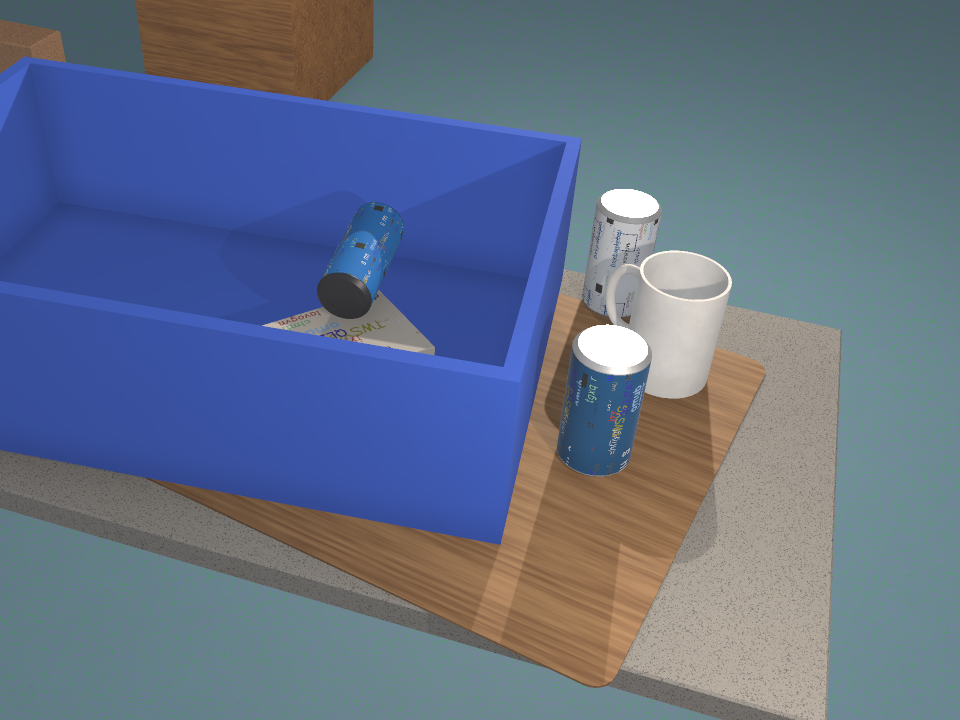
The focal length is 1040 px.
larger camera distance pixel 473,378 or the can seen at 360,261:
The can seen at 360,261.
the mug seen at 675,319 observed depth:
0.947 m.
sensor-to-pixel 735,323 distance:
1.113 m.
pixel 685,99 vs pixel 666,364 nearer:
Pixel 666,364.
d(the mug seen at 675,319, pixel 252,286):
0.445 m.
